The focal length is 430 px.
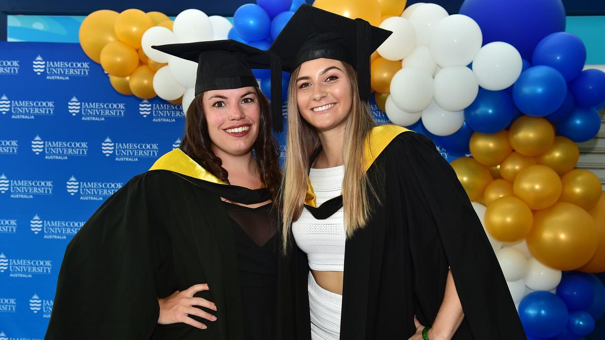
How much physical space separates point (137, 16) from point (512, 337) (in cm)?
367

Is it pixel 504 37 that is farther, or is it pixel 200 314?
pixel 504 37

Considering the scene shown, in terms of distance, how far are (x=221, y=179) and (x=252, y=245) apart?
14.0 inches

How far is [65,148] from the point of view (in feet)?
14.1

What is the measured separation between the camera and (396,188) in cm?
176

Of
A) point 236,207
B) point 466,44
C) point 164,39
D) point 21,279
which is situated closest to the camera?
point 236,207

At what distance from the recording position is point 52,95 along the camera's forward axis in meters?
4.31

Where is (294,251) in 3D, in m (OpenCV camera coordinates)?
(-0.04, 0.40, 2.08)

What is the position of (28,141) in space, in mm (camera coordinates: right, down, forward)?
(-2764, -288, 4312)

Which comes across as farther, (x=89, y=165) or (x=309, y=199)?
(x=89, y=165)

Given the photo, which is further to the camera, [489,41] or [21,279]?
[21,279]

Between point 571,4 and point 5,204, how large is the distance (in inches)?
239

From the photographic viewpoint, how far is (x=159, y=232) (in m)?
1.95

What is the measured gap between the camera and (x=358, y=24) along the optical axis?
1.96 m

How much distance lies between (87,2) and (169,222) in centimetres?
389

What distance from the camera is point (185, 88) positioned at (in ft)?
12.2

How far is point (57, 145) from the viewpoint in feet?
14.1

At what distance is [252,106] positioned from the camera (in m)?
2.21

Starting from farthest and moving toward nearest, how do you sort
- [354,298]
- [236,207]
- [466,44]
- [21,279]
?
[21,279]
[466,44]
[236,207]
[354,298]

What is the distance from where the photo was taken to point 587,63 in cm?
445

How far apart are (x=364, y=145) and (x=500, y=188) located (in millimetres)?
1850

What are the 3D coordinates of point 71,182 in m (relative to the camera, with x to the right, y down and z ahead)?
(-2.32, 0.12, 4.29)

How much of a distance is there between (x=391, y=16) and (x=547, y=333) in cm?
266
